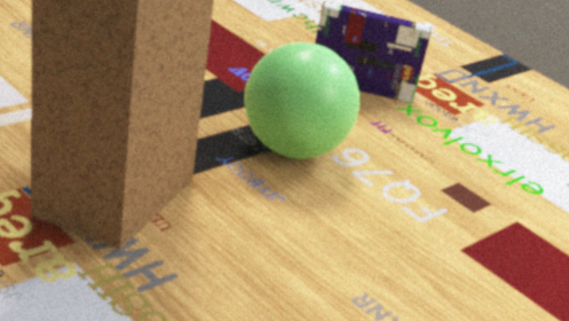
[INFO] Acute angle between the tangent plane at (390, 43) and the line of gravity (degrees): 0
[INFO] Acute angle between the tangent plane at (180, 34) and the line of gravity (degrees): 0
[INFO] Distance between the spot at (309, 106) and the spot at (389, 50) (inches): 5.3
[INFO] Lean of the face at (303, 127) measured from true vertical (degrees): 1
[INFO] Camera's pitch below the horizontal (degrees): 31
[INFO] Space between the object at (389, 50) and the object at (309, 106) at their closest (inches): 2.5
